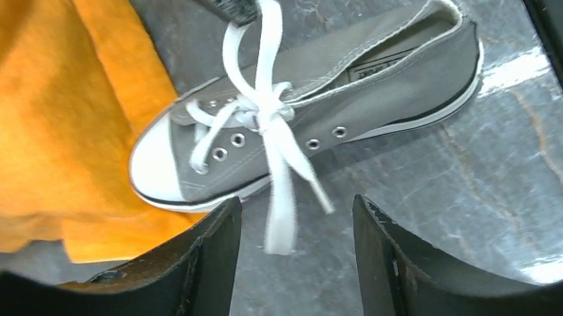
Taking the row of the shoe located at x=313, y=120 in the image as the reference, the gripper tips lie below it.
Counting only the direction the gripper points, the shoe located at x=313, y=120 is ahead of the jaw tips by 7 centimetres.
